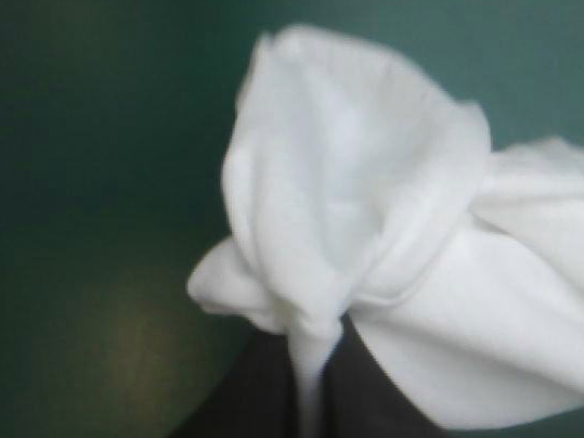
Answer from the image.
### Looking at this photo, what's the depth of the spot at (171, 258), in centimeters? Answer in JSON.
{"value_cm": 24.9}

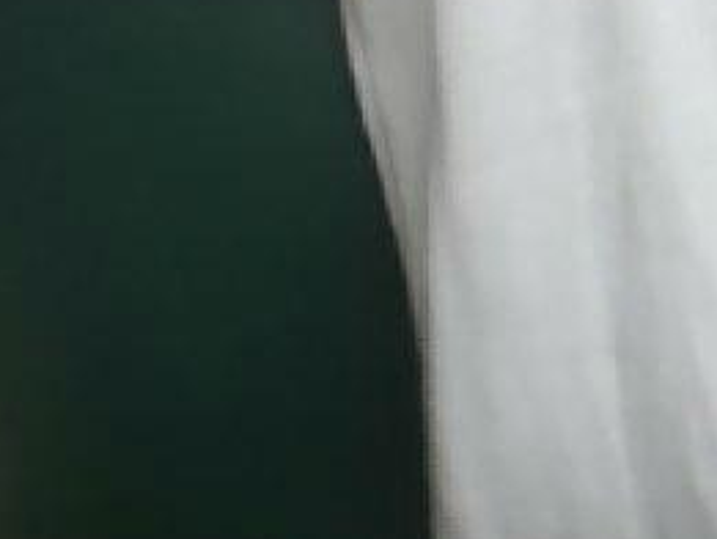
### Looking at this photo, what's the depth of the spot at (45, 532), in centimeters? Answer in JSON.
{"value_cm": 15.1}

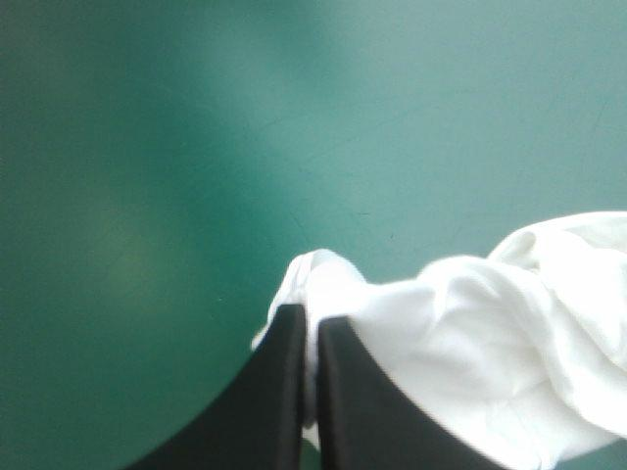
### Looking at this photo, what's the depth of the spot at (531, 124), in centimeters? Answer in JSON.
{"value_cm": 32.9}

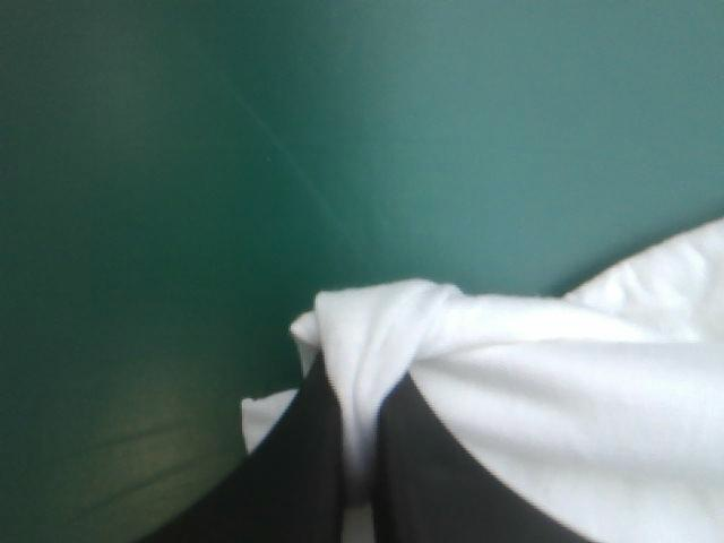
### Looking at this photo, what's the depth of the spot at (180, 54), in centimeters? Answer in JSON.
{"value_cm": 17.2}

